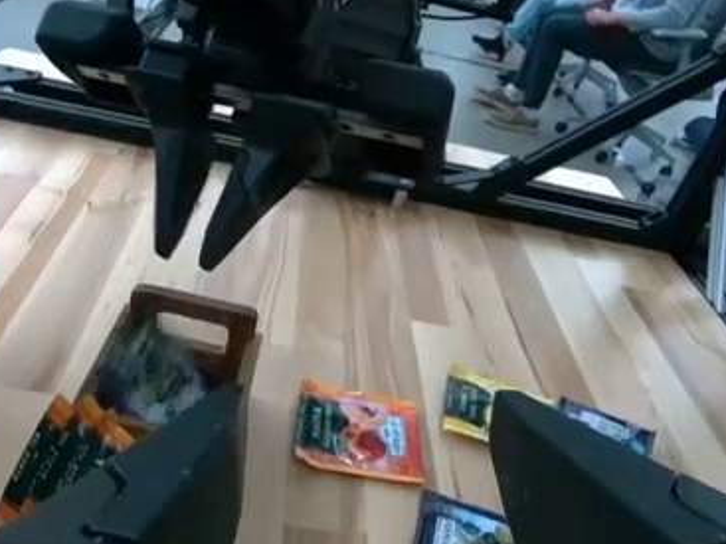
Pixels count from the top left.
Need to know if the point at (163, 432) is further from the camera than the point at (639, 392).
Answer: no
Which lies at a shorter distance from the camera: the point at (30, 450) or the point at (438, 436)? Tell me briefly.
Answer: The point at (30, 450), I think.
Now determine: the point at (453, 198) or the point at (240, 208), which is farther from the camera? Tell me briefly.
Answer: The more distant is the point at (453, 198).
